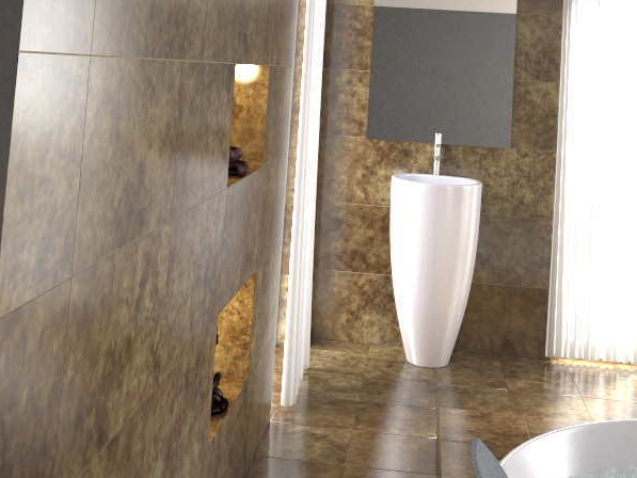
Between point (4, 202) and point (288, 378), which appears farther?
point (288, 378)

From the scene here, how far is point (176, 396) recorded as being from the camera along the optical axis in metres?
2.39

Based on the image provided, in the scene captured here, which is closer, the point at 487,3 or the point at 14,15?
the point at 14,15

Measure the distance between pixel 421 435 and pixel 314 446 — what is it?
459 mm

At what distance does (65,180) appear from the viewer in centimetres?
148

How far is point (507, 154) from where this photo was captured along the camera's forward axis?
16.2ft

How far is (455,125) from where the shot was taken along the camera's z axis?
16.2ft

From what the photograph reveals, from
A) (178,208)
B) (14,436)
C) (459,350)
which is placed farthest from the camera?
(459,350)

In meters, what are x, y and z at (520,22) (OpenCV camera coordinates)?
(1.08, -1.12, 4.82)

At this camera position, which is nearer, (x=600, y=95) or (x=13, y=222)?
(x=13, y=222)

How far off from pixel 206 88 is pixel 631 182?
10.4ft

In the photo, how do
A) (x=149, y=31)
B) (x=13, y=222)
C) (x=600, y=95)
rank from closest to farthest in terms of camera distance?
(x=13, y=222), (x=149, y=31), (x=600, y=95)

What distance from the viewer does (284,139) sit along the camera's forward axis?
3.74 m

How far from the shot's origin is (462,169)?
4987mm

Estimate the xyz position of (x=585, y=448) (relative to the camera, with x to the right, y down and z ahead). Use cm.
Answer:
(95, 71, 357)

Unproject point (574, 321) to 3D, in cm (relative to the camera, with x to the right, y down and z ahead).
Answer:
(131, 40, 499)

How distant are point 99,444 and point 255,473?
1812 mm

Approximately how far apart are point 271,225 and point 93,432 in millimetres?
1878

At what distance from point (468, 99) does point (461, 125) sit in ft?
0.47

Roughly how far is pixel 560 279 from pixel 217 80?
3012 mm

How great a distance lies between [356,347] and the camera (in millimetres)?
5113

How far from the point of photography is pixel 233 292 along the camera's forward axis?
2.98 metres

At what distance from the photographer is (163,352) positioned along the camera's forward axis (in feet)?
7.28
